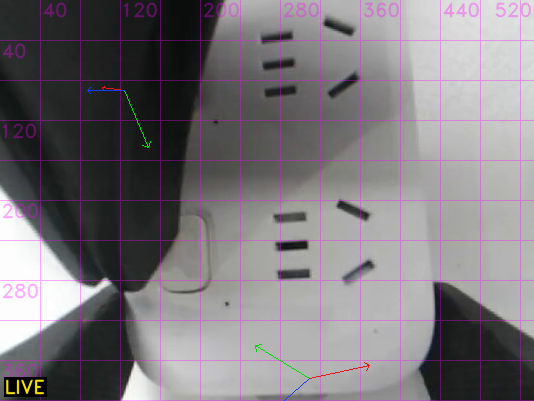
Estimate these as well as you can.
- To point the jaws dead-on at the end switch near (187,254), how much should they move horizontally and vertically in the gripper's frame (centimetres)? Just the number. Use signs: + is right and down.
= -2.0, -2.8
